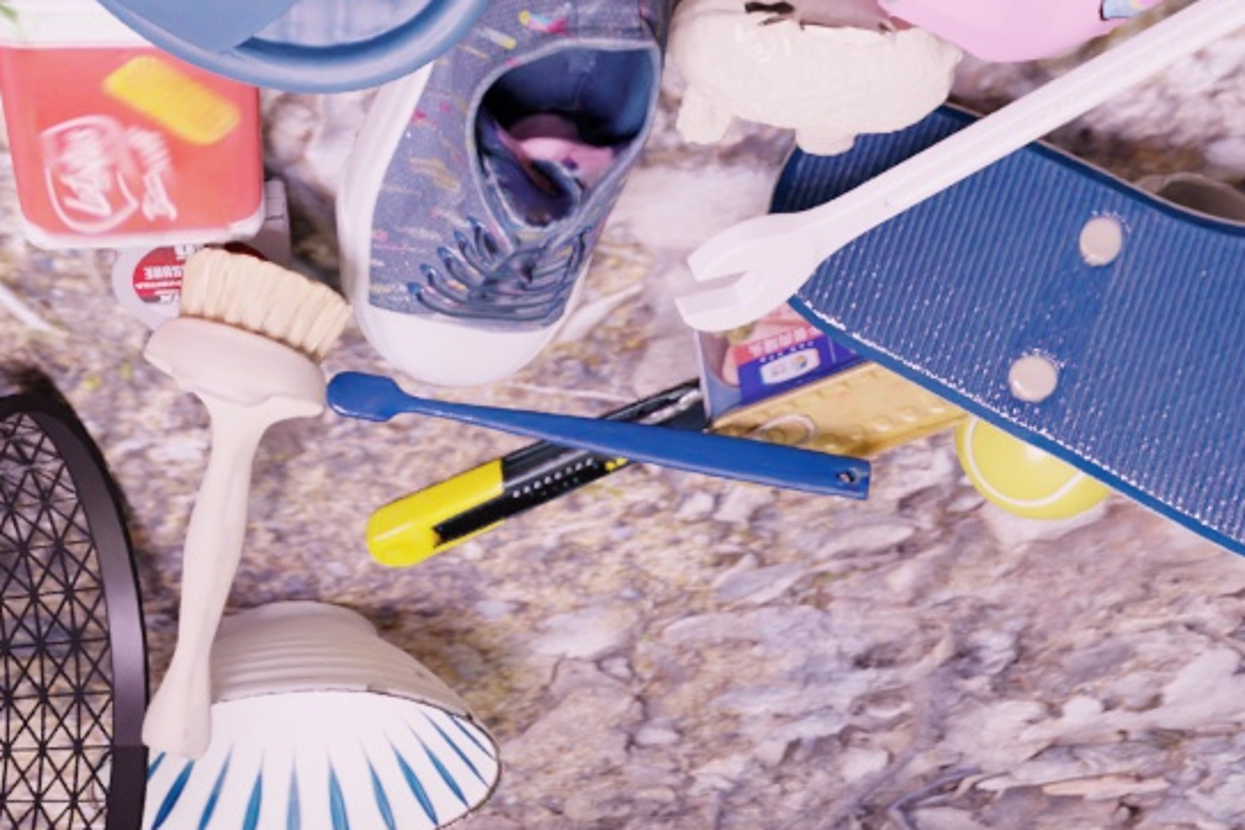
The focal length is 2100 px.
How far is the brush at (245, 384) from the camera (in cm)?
73.6
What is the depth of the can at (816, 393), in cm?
74.9
